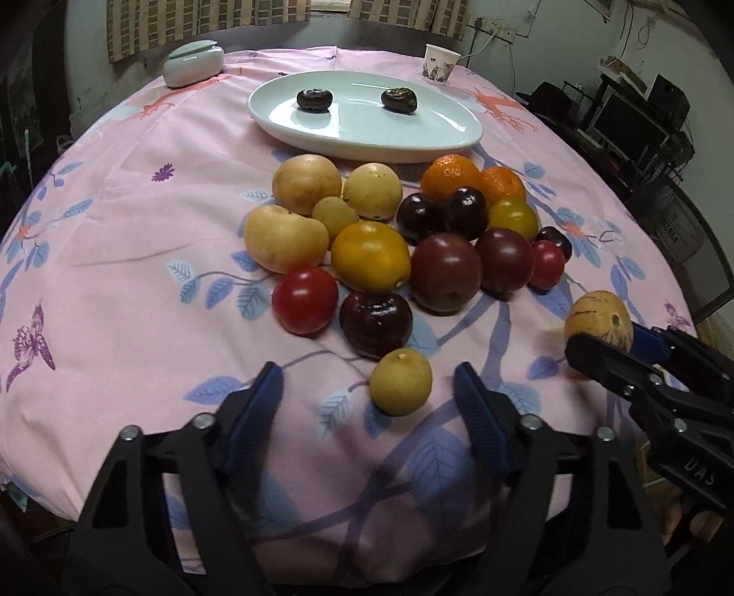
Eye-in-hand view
Query: Does the dark purple fruit at (375, 325) come in wider than 0.02 meters? Return a boolean.
Result: True
Query: I'm trying to figure out the layout here. Is the small brown round fruit at (600, 315) on the left or the right of the dark purple fruit at (375, 325) in the photo?
Result: Right.
Query: The small brown round fruit at (600, 315) is fixed. To meet it, should the paper cup go farther from the camera or closer to the camera? Reply with one of those two words.
Result: Closer.
Query: In this wrist-camera image, is the dark purple fruit at (375, 325) farther from the camera than the paper cup or closer to it?
Result: Closer.
Query: As the frame is displayed, does the paper cup sit down or up from the small brown round fruit at (600, 315)?
Result: Up.
